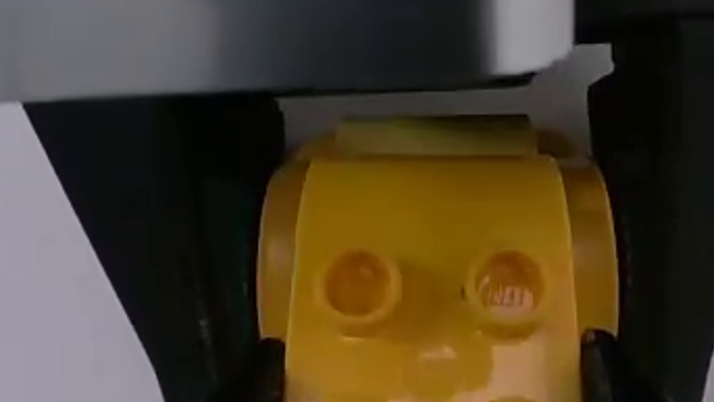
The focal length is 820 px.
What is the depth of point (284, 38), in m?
0.061
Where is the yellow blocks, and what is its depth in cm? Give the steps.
Location: (438, 378)
Edge pixels: (286, 346), (581, 346)
Size in pixels = 581 - 286 = 295 px
Physical size ≈ 3.1 cm
Distance from the camera = focal length * physical size / size in pixels = 820 * 3.1 / 295 = 8.6 cm
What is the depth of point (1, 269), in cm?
15.5
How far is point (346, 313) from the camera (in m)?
0.086
